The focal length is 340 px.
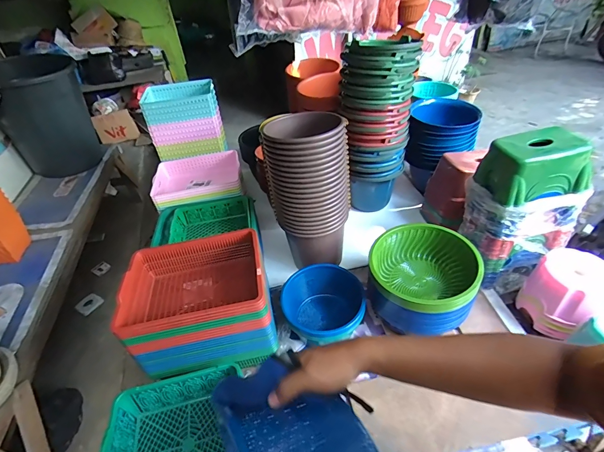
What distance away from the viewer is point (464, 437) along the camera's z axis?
859 mm

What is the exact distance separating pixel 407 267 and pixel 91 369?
1.490 meters

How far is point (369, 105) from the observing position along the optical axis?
124.7 centimetres

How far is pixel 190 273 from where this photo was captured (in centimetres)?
107.0

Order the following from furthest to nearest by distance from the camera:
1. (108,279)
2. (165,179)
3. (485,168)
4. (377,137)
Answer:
(108,279)
(165,179)
(377,137)
(485,168)

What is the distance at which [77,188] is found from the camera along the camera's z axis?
1.807 meters

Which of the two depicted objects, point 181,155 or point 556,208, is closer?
point 556,208

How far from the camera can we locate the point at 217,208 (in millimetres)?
1276

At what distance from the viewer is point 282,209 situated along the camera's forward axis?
112.0 centimetres

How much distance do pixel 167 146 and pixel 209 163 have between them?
18.0 cm

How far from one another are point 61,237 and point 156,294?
850 millimetres

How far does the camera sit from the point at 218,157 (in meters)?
1.439

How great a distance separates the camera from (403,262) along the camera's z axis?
112.2 cm

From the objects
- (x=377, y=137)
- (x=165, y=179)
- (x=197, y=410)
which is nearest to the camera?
(x=197, y=410)

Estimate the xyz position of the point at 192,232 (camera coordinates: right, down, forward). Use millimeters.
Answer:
(-411, 24, 1272)

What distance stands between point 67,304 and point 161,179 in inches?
39.30

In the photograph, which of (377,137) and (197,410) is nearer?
(197,410)

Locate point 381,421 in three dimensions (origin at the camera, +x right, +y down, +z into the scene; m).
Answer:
(0.208, 0.513, 0.890)

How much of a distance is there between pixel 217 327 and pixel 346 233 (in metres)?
0.683

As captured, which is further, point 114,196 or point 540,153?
point 114,196

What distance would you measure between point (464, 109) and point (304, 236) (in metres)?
0.935

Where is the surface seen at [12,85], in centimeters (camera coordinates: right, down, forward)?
(-131.9, -64.1, 154.4)

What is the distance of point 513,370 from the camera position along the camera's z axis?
1.231 ft
